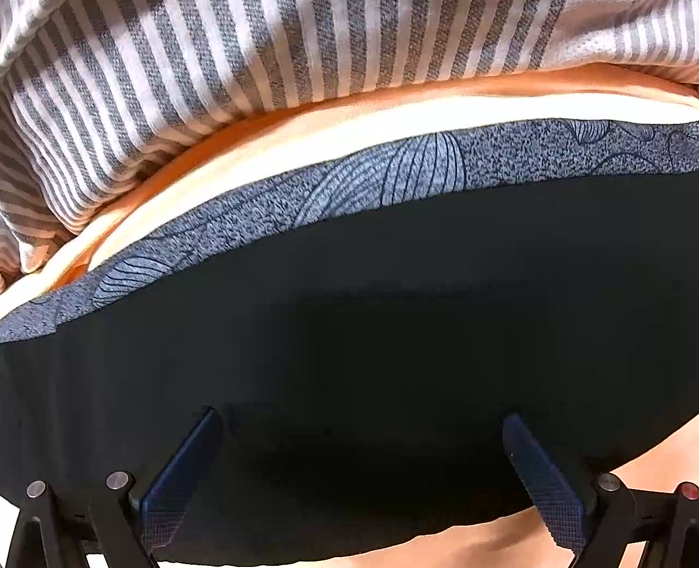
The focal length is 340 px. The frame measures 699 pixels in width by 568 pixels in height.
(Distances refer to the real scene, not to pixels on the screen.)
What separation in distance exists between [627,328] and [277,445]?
7.10 inches

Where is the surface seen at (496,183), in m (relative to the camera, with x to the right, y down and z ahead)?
(0.074, -0.052, 0.153)

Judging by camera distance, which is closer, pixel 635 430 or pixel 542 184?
pixel 635 430

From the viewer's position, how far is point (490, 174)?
0.15 metres

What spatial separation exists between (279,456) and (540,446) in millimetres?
113

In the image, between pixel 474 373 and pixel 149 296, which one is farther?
pixel 149 296

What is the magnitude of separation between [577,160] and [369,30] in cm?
13.4

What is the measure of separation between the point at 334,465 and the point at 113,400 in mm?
153

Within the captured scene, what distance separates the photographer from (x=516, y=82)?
0.564 feet

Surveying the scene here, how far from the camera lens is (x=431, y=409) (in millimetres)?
133

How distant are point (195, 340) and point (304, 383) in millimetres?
66

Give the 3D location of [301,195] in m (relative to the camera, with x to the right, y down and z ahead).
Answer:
(-0.025, -0.046, 0.168)

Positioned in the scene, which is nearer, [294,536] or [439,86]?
[294,536]

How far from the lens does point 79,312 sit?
0.661 feet

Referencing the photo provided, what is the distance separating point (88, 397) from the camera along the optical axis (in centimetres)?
17.7

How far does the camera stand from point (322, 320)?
0.15 meters

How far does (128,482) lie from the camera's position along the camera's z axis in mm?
63

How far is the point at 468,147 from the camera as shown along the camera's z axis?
0.515 ft

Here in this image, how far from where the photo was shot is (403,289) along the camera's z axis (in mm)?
148

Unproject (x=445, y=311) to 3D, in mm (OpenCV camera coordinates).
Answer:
(42, 12, 142)

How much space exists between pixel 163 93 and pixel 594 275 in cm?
25.2
